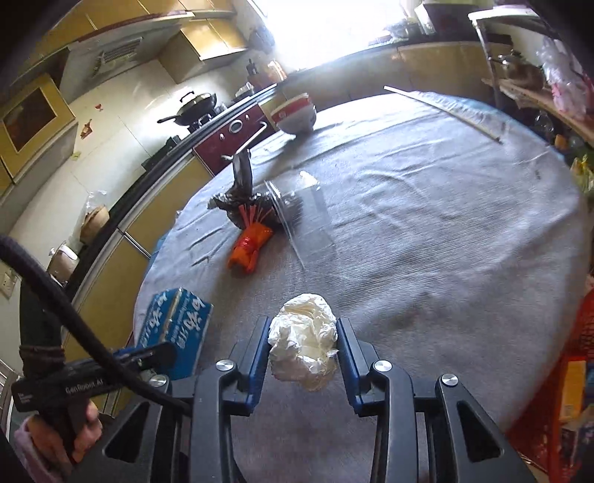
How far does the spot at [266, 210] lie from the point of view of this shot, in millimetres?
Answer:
284
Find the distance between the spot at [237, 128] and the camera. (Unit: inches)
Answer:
37.1
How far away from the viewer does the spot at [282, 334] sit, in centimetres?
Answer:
10.0
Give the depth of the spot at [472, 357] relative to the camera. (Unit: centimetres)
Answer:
10.5
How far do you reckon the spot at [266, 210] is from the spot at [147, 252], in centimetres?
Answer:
55.0
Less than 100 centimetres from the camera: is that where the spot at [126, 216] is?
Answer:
yes
